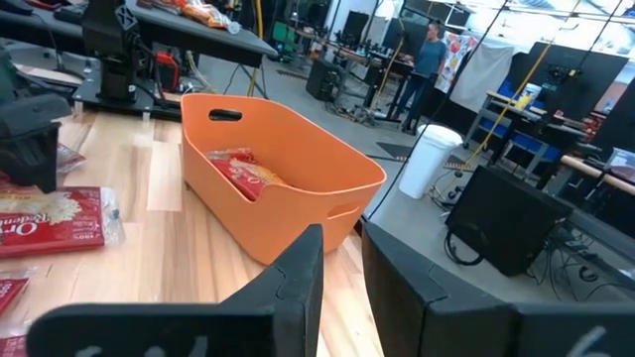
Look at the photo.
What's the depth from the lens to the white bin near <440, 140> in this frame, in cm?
approx. 255.5 cm
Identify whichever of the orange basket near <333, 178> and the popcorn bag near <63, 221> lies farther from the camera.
the orange basket
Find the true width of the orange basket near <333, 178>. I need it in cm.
approx. 27.9 cm
